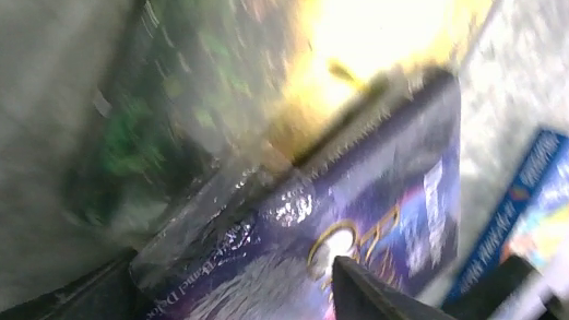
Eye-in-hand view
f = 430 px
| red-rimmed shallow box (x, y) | red-rimmed shallow box not visible |
| fingers to the blue Treehouse book forward along the gripper's pointing direction (m) | 0.150 |
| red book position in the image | not in view |
| side shift to align with the dark purple galaxy book at pixel (360, 198) (m; count right as positive) | 0.045 |
| green-gold book position in the image | (229, 45) |
